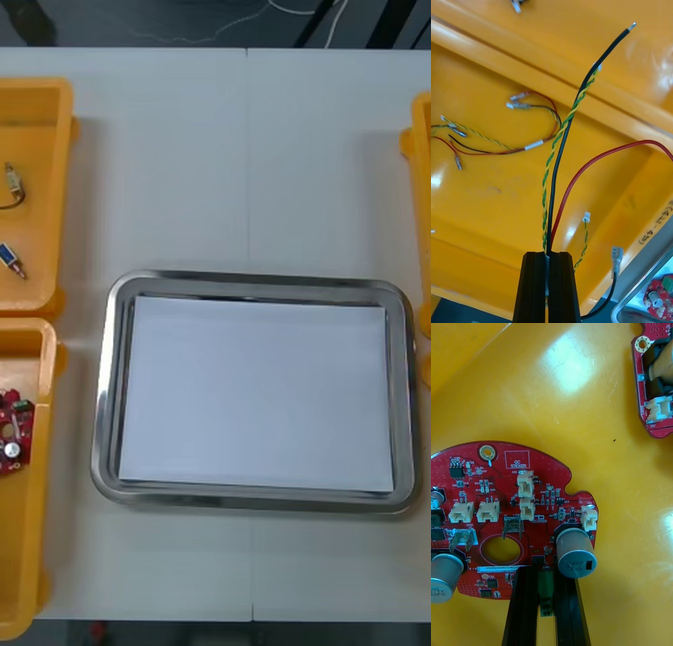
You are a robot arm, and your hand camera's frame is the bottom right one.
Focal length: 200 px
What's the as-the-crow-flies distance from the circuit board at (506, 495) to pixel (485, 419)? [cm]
approx 3.5 cm
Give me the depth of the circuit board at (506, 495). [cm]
Its depth is about 8.4 cm.
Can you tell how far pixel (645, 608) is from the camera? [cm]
12.0 cm.
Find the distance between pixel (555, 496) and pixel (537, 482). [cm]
Roughly 1.0 cm in a straight line.
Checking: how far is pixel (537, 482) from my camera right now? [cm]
Around 8.3 cm.
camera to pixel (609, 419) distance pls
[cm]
That's 8.9 cm.
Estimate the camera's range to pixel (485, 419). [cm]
The depth is 8.9 cm.
